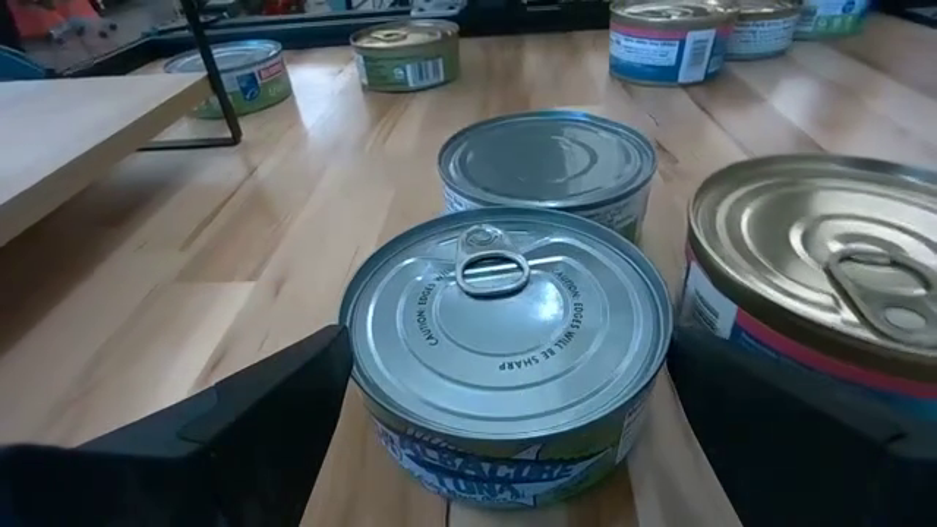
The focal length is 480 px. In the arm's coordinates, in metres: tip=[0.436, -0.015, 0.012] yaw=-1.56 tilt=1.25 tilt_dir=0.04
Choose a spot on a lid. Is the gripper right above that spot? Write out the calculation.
Lid: at (554, 158)
Spot straight below the gripper: (515, 350)
Error right in the image ≈ 0.020 m
Error up in the image ≈ 0.088 m
Image right, in the arm's axes = (cos(yaw), sin(yaw)) = (cos(-1.56), sin(-1.56)) = (0.011, -1.000)
Image up, in the arm's axes = (-sin(yaw), cos(yaw)) = (1.000, 0.011)
Move = error right × image right + error up × image up = 0.020 × (0.011, -1.000) + 0.088 × (1.000, 0.011) = (0.088, -0.019) m
Target = tip + move = (0.436, -0.015) + (0.088, -0.019) = (0.524, -0.034) m
Length of the move = √(0.088² + (-0.019)²) = 0.090 m
Lined up (within 0.02 m)? 0.090 ≥ 0.02, so no
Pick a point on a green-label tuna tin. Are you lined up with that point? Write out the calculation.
Green-label tuna tin: at (505, 306)
Spot straight below the gripper: (515, 350)
Error right in the image ≈ -0.002 m
Error up in the image ≈ 0.010 m
Image right, in the arm's axes = (cos(yaw), sin(yaw)) = (cos(-1.56), sin(-1.56)) = (0.011, -1.000)
Image up, in the arm's axes = (-sin(yaw), cos(yaw)) = (1.000, 0.011)
Move = error right × image right + error up × image up = -0.002 × (0.011, -1.000) + 0.010 × (1.000, 0.011) = (0.010, 0.002) m
Target = tip + move = (0.436, -0.015) + (0.010, 0.002) = (0.446, -0.013) m
Length of the move = √(0.010² + 0.002²) = 0.010 m
Lined up (within 0.02 m)? 0.010 < 0.02, so yes
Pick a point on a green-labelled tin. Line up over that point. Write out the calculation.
Green-labelled tin: at (404, 50)
Spot straight below the gripper: (515, 350)
Error right in the image ≈ -0.059 m
Error up in the image ≈ 0.282 m
Image right, in the arm's axes = (cos(yaw), sin(yaw)) = (cos(-1.56), sin(-1.56)) = (0.011, -1.000)
Image up, in the arm's axes = (-sin(yaw), cos(yaw)) = (1.000, 0.011)
Move = error right × image right + error up × image up = -0.059 × (0.011, -1.000) + 0.282 × (1.000, 0.011) = (0.281, 0.062) m
Target = tip + move = (0.436, -0.015) + (0.281, 0.062) = (0.717, 0.047) m
Length of the move = √(0.281² + 0.062²) = 0.288 m
Lined up already (within 0.02 m)? 0.288 ≥ 0.02, so no
